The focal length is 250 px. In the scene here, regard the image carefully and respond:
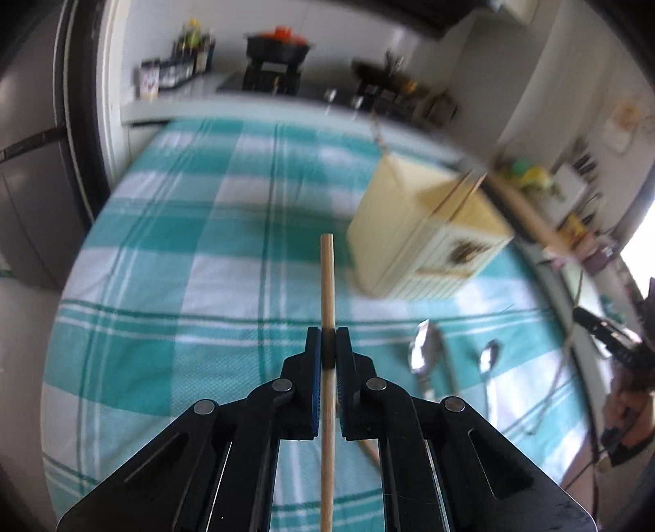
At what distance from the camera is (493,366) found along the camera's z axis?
0.277m

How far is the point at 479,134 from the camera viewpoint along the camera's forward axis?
820 millimetres

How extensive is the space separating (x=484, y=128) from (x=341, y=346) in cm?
114.3

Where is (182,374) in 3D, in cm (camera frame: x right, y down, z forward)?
(-12.3, 8.9, 18.0)

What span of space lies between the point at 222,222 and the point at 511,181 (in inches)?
39.33

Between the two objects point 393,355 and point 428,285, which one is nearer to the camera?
point 393,355

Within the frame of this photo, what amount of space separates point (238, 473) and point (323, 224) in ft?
1.083

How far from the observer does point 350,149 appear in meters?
0.556

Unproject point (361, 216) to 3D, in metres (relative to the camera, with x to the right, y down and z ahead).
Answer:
(0.044, -0.068, 0.307)

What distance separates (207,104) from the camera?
46.1 centimetres

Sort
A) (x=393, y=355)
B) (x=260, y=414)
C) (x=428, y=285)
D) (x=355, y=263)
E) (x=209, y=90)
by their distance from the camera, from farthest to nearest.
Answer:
(x=209, y=90) > (x=355, y=263) > (x=428, y=285) > (x=393, y=355) > (x=260, y=414)

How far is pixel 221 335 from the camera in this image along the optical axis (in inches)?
8.48

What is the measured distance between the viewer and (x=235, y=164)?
39.4 cm

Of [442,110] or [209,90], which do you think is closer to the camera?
[209,90]

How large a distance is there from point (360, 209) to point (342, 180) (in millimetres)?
165

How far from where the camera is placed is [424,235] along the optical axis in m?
0.218

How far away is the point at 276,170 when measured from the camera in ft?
1.351

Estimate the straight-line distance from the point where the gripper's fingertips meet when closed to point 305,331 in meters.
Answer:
0.118

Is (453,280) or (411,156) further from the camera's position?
(411,156)

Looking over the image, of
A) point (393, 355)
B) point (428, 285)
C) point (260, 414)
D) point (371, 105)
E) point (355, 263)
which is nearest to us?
point (260, 414)

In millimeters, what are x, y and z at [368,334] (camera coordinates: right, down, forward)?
(46, 67, 261)

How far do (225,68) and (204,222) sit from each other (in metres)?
0.967

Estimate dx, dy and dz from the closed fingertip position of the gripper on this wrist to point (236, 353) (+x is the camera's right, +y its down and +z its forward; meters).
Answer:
(-0.080, 0.039, 0.079)

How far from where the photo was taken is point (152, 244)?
0.817 ft

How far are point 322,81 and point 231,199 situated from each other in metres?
0.951

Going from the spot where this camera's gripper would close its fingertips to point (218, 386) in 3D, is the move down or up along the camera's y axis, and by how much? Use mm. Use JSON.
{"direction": "down", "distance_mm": 63}

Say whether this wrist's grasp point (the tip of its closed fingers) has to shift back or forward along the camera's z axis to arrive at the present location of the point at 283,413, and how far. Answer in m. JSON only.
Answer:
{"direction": "back", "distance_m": 0.061}
